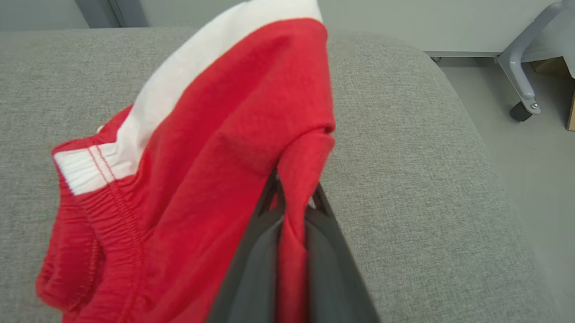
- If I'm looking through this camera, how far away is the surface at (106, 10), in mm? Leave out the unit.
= 468
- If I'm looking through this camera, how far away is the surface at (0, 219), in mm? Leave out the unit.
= 132
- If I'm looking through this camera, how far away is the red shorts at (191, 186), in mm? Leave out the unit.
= 134
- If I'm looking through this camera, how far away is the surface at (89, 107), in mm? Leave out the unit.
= 164
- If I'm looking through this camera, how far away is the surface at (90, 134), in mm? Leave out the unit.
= 158
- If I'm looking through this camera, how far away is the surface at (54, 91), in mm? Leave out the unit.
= 164
